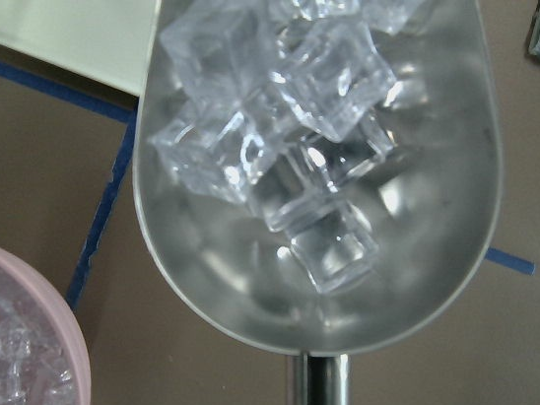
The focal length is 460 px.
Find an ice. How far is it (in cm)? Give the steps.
Location: (335, 76)
Edges: (296, 114), (370, 39)
Size in the image = √((370 - 296)² + (114 - 39)²) = 105 px
True size ≈ 3.1 cm
Depth = focal length · true size / size in the image = 460 · 3.1 / 105 = 13.6 cm
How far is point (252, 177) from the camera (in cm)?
13.8
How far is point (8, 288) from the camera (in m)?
0.26
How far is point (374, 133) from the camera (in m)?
0.14
